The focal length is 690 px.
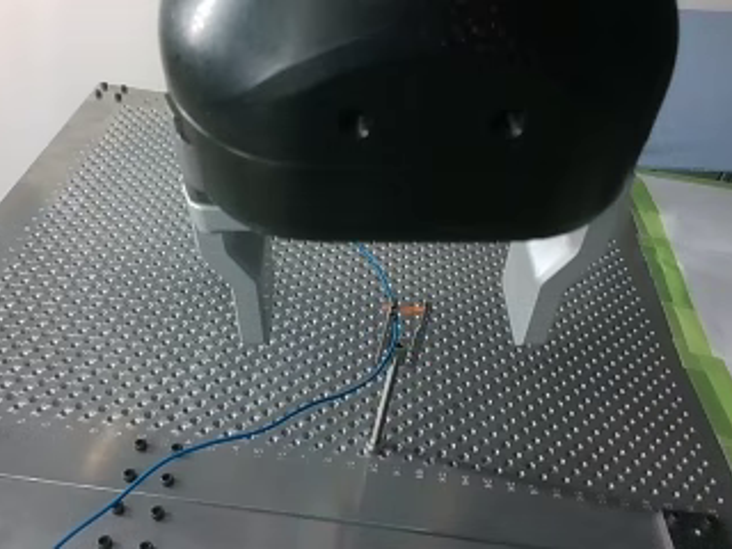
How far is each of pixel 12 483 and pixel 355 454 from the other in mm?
276

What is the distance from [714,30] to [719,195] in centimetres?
40.1

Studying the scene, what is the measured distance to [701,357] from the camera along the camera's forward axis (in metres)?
0.779

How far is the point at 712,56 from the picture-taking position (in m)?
1.293

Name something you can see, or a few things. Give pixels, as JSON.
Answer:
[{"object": "blue cable", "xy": [273, 424]}]

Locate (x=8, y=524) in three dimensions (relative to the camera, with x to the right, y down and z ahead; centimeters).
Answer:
(-26.5, 18.5, 50.1)

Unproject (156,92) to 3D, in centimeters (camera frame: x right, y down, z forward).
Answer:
(-32.9, -28.6, 109.4)

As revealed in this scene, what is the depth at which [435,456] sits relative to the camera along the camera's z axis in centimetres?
61.3

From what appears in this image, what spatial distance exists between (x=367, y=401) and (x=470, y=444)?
10.2cm

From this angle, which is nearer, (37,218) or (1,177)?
(37,218)

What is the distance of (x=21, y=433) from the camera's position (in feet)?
1.854

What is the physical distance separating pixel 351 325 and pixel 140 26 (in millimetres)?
1050

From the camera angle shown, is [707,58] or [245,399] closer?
[245,399]

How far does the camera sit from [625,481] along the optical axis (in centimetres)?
62.5

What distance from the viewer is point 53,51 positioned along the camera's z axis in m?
1.523

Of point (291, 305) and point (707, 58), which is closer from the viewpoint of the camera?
point (291, 305)

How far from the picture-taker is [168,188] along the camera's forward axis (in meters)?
0.886

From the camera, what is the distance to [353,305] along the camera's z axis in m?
0.759
